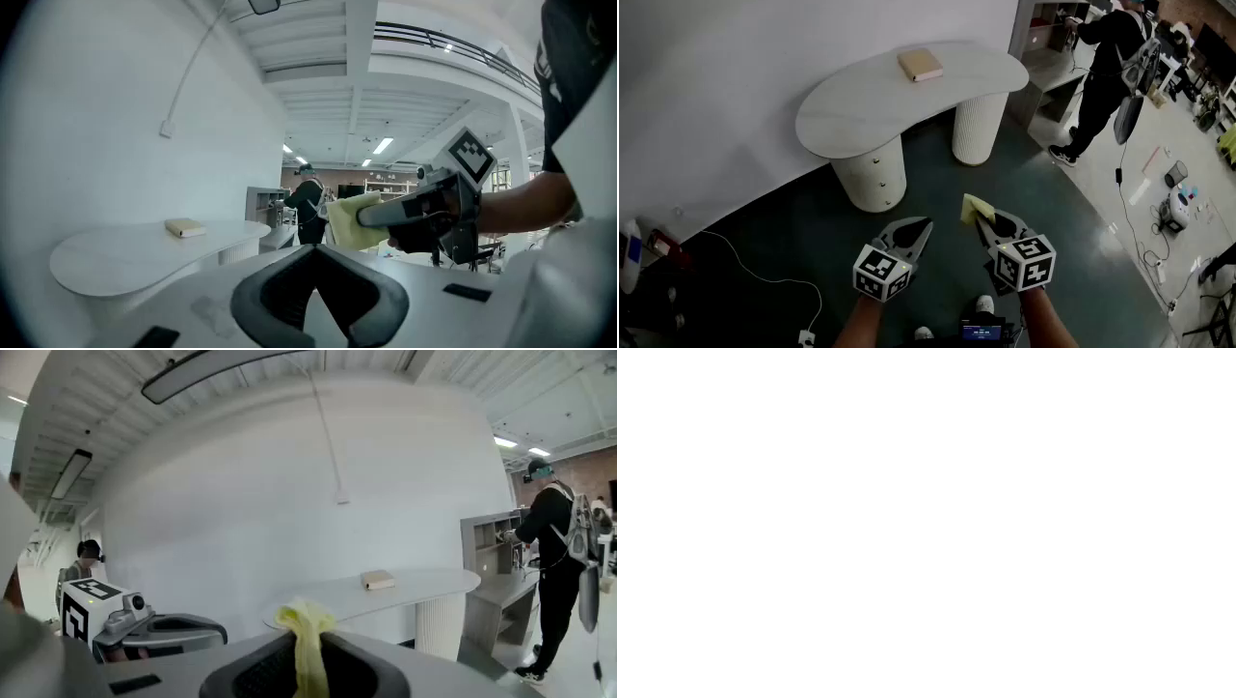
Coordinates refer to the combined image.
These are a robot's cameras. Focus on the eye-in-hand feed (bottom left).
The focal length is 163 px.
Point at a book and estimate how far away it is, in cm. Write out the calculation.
Pixel: (379, 579)
Opposite edges: (361, 581), (393, 577)
Size in the image = √((393 − 361)² + (581 − 577)²) = 32 px
Physical size ≈ 17.7 cm
Distance from the camera = focal length × physical size ÷ size in the image = 163 × 17.7 ÷ 32 = 90.2 cm
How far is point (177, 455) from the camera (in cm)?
116.2
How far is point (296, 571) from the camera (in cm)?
118.2
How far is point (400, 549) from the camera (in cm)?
114.3
